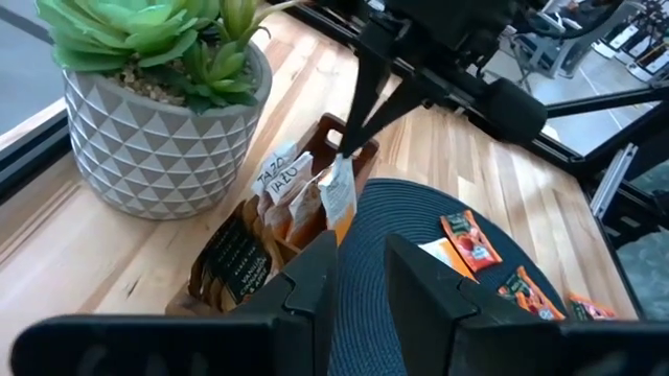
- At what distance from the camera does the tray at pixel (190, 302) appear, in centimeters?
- Roughly 19.5 cm.
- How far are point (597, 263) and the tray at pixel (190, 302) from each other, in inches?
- Roughly 24.0 in in a straight line.
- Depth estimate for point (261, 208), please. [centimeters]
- I'd say 25.2 cm.
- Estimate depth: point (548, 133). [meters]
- The depth is 0.748 m.
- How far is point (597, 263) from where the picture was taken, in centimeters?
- 53.6 cm, roughly.
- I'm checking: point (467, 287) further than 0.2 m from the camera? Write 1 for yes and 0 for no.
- 0
